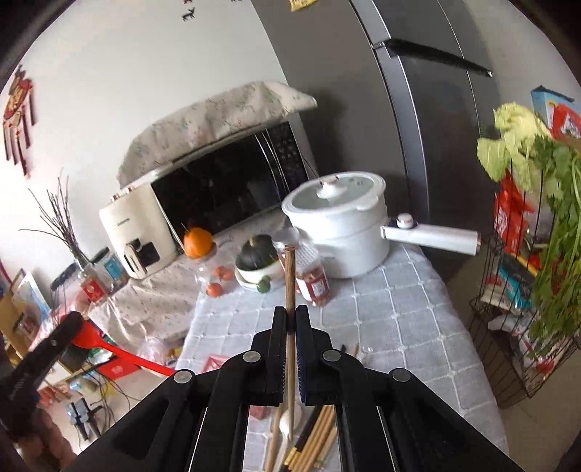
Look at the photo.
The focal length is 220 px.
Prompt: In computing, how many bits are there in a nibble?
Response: Four bits

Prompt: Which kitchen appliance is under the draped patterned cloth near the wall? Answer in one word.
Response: Microwave

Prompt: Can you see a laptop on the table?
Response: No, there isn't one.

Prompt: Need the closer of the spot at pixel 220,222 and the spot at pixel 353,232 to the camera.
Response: the spot at pixel 353,232

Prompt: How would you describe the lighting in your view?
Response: The scene is brightly and fairly evenly lit.

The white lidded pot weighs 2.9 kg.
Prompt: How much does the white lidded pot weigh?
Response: 2.9 kg

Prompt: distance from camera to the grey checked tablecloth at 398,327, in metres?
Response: approx. 0.346m

